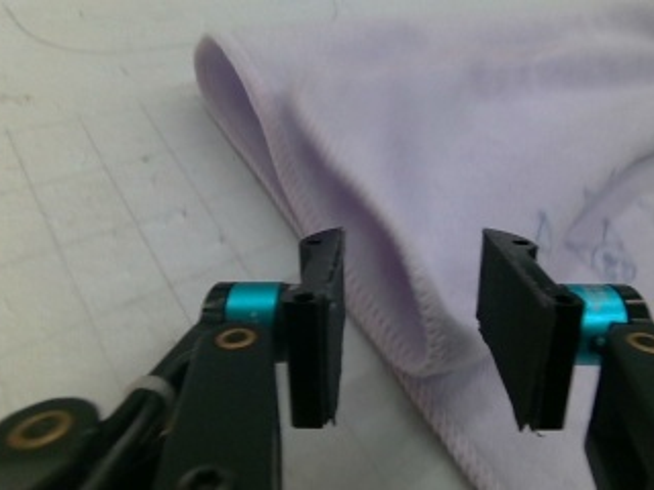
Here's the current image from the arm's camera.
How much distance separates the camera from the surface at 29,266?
Approx. 4.7 inches
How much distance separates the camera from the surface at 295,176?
Approx. 5.1 inches
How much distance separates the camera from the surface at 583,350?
Approx. 2.8 inches
